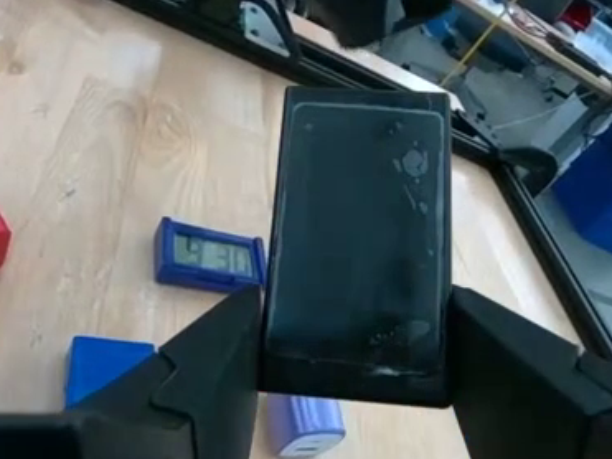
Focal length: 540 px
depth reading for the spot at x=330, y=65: 22.6 inches.
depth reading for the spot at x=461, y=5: 78.5 inches.
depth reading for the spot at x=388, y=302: 3.7 inches.
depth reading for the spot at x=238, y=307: 3.6 inches.
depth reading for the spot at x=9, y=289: 9.2 inches.
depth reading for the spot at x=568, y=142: 115.1 inches.
